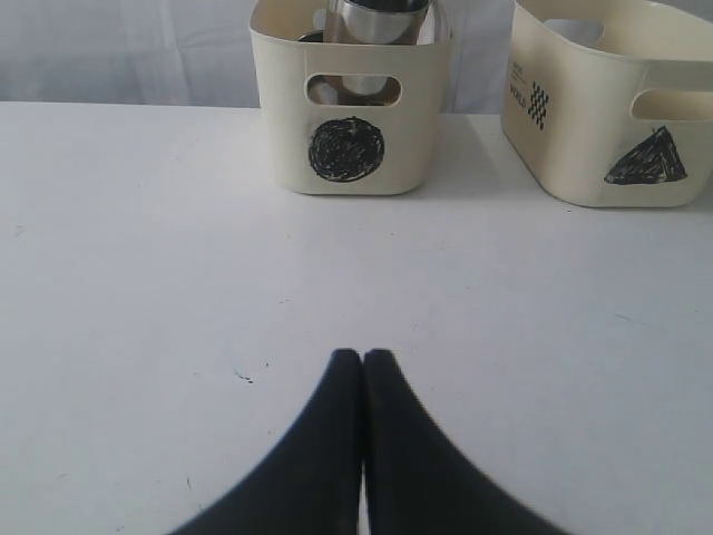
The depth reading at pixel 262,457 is 28.7 cm.
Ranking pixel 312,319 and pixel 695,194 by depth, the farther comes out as pixel 695,194.
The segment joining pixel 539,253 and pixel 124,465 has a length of 33.7 cm.
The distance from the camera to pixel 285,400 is 31.7 cm.
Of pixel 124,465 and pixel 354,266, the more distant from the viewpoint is pixel 354,266.
